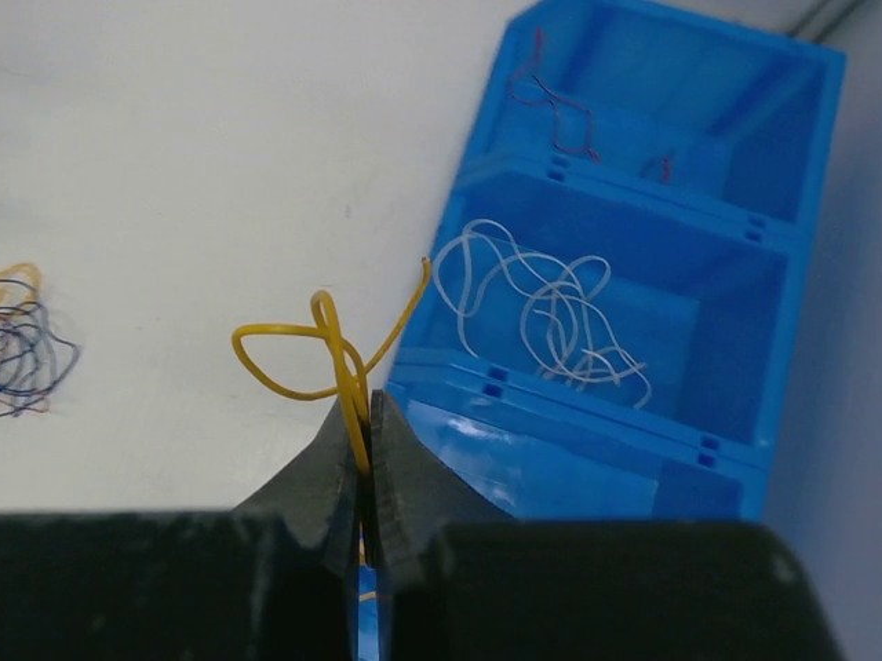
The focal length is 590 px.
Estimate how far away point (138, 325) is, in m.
0.49
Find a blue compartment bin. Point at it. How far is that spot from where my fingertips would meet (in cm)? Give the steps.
Where the fingertips would meet: pixel (360, 401), depth ≈ 14.9 cm
Blue compartment bin: pixel (648, 95), depth ≈ 50.4 cm
Forward = object depth - fingertip depth = 50.4 - 14.9 = 35.5 cm
Right of the fingertips ≈ 24.4 cm
Down from the fingertips ≈ -21.9 cm
Total distance = √(forward² + right² + down²) = √(35.5² + 24.4² + (-21.9)²) = 48.3 cm
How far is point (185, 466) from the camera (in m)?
0.47
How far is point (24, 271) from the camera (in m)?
0.51
